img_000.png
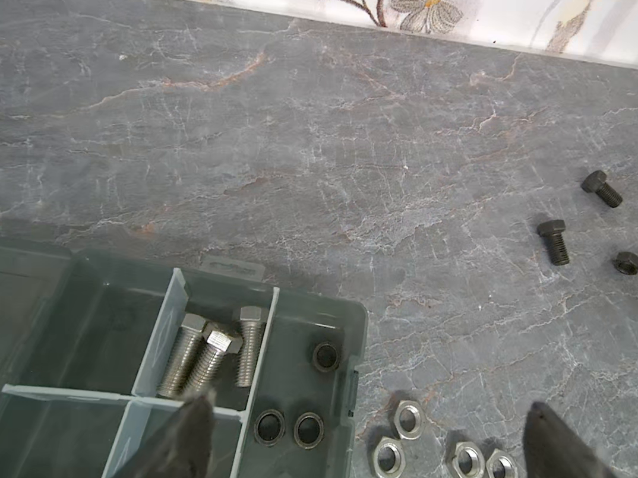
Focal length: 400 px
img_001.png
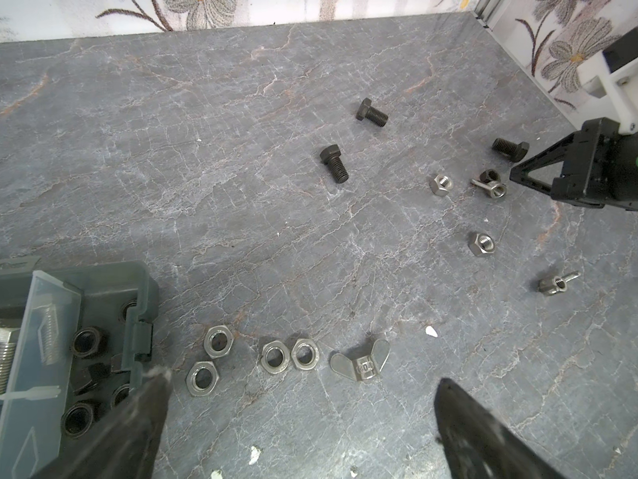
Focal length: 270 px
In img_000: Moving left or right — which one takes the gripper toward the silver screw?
left

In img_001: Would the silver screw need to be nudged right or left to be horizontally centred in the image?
right

